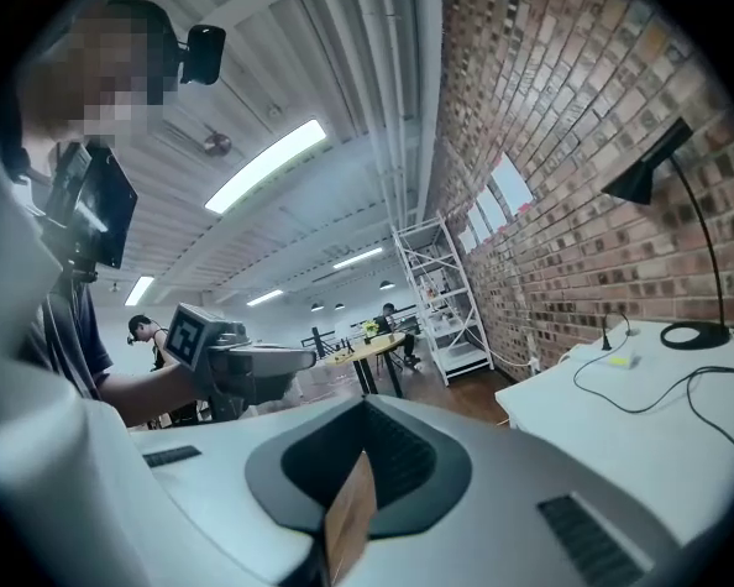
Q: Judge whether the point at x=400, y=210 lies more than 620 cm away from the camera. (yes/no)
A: No.
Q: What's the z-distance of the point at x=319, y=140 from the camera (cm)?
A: Approximately 111.5 cm.
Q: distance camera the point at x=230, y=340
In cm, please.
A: Its depth is about 21.0 cm.
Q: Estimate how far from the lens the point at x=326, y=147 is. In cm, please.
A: That's 177.6 cm.
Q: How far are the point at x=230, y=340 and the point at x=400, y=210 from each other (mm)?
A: Somewhere around 3222 mm.
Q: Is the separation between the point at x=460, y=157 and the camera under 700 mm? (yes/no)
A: No.
